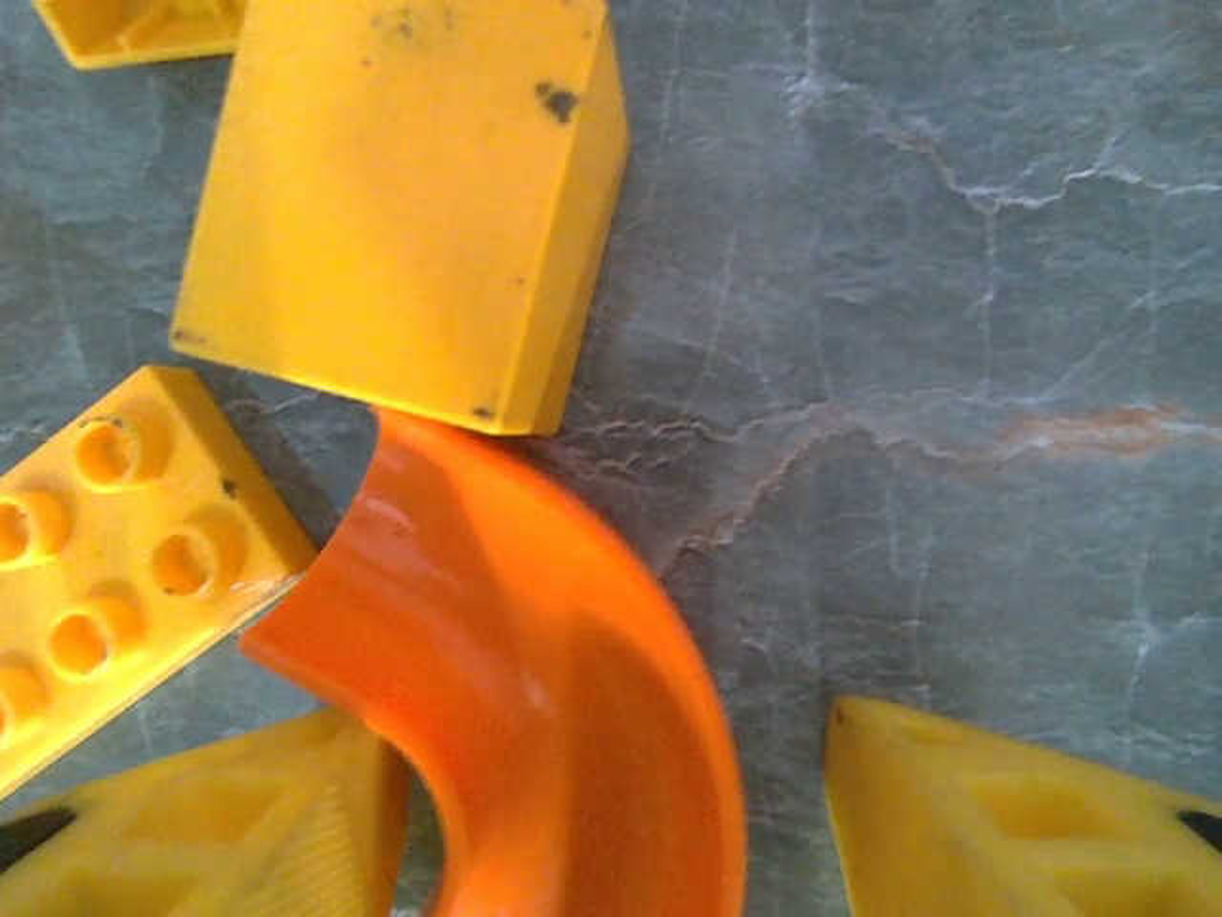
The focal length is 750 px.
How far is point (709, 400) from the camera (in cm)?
9.4
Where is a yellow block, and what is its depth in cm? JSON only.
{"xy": [146, 533], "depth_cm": 8.8}
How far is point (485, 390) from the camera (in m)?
0.07
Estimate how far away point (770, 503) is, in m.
0.09
